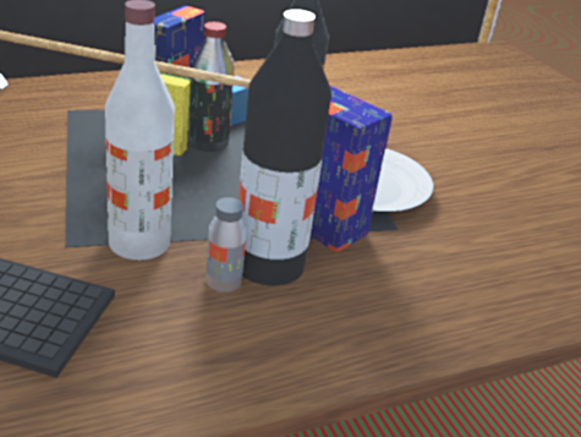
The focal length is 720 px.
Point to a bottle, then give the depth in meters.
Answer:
(210,94), 1.033 meters

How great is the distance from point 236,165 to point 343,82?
39.2cm

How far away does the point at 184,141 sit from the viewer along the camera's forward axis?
3.270 feet

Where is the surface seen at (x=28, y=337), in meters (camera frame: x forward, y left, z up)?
(0.712, 0.265, -0.120)

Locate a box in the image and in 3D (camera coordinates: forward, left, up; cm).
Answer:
(349,170), at (84.7, -6.8, 5.6)

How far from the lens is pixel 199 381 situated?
71.3 cm

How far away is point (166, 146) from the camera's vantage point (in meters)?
0.789

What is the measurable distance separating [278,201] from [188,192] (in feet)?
0.801

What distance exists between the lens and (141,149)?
770 mm

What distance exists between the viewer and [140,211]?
0.814 metres

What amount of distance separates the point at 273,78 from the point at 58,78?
67.0cm

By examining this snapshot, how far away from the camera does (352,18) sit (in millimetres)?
1563

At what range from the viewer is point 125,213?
817 mm

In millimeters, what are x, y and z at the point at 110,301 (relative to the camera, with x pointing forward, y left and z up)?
(786, 199, -92)

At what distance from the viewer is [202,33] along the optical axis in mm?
1103
